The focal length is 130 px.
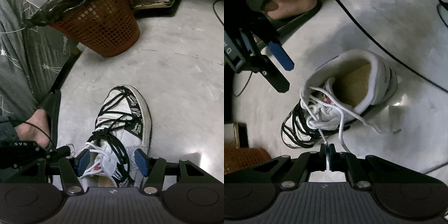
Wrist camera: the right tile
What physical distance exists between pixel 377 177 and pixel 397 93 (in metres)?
0.196

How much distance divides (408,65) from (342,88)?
140 mm

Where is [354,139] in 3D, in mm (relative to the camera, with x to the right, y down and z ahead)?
(40, 57, 264)

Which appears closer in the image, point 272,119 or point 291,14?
point 291,14

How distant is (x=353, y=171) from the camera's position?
0.236 feet

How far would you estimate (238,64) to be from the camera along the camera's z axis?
88 millimetres

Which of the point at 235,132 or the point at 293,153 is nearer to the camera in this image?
the point at 293,153

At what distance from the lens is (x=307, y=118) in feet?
0.674

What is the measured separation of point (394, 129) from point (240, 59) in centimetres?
25.5

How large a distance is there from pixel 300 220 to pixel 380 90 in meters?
0.154

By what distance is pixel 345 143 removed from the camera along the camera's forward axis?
274 millimetres

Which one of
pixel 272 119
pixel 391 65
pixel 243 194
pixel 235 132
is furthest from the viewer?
pixel 235 132

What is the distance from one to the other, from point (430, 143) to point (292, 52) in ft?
1.383

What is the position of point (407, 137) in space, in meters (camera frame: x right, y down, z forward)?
(0.135, 0.046, 0.213)

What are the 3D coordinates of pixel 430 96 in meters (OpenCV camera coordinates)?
(0.176, -0.030, 0.190)

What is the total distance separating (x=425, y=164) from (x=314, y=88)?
0.249 m

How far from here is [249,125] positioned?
491mm

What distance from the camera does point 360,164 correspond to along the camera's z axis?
0.270ft

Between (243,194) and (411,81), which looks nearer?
(243,194)

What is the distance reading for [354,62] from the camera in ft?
0.621

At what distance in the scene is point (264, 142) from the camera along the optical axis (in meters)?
0.428

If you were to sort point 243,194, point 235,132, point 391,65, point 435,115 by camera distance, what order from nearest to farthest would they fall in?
1. point 243,194
2. point 435,115
3. point 391,65
4. point 235,132

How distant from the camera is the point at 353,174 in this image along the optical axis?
68mm
